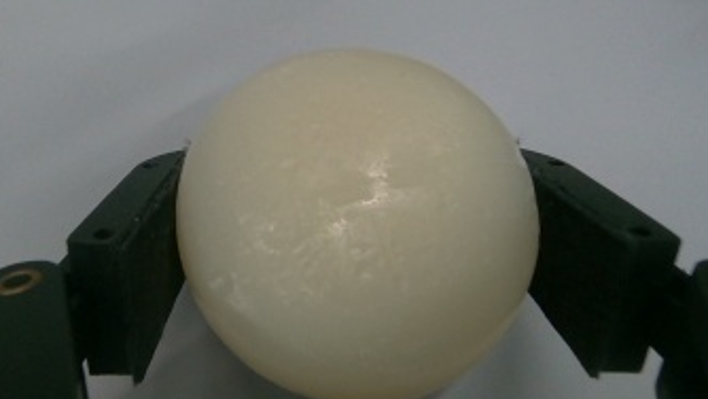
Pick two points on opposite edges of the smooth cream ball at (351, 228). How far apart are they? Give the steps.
Physical size ≈ 5.4 cm
Edge pixels: (179, 228), (537, 228)
Apparent size = 537 - 179 = 358 px
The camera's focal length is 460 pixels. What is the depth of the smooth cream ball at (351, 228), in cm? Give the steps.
Depth = focal length × physical size / apparent size = 460 × 5.4 / 358 = 6.9 cm
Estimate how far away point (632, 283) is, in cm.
6.5
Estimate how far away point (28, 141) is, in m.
0.120
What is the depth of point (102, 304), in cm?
6.5
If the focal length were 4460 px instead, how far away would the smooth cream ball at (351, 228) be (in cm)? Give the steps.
Depth = focal length × physical size / apparent size = 4460 × 5.4 / 358 = 67.3 cm
